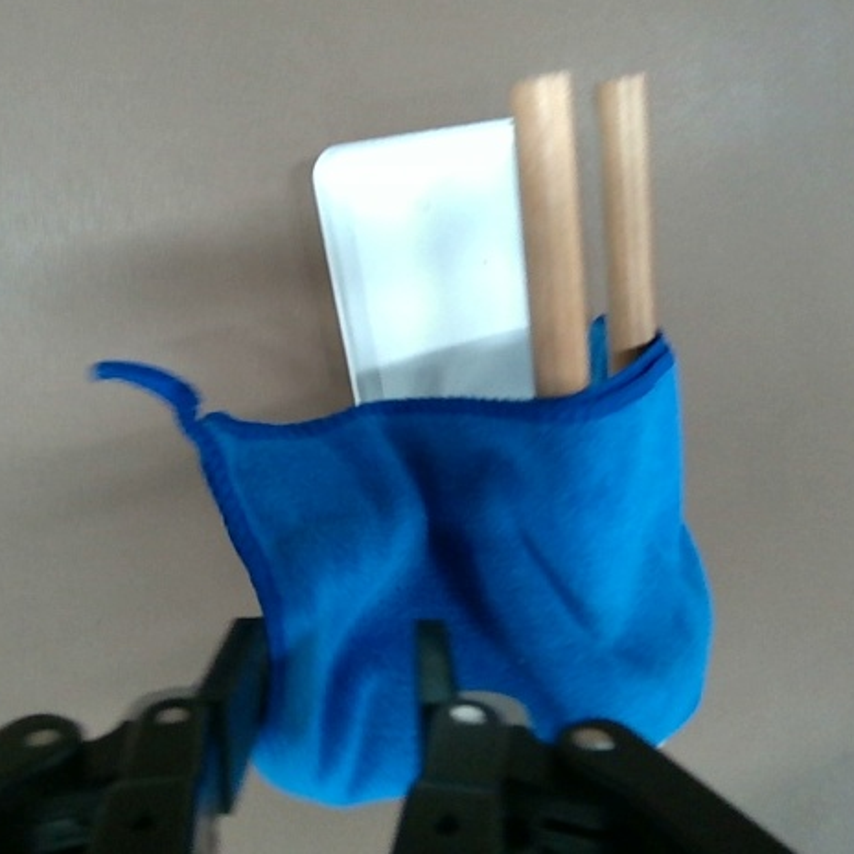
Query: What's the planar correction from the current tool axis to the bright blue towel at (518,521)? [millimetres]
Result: The alignment correction needed for the bright blue towel at (518,521) in the gripper's frame is 47 millimetres to the right and 32 millimetres up.
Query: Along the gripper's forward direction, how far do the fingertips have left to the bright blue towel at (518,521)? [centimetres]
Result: That'd be 3.4 centimetres.
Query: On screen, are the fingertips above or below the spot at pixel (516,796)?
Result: In the frame, the fingertips are above the spot at pixel (516,796).
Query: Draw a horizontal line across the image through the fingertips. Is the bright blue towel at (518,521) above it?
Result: Yes.
